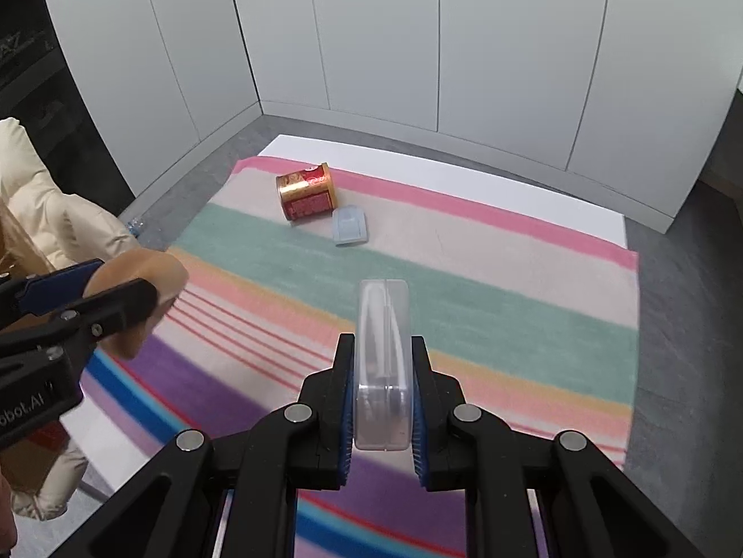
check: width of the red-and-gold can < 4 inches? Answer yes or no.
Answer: yes
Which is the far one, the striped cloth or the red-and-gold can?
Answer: the red-and-gold can
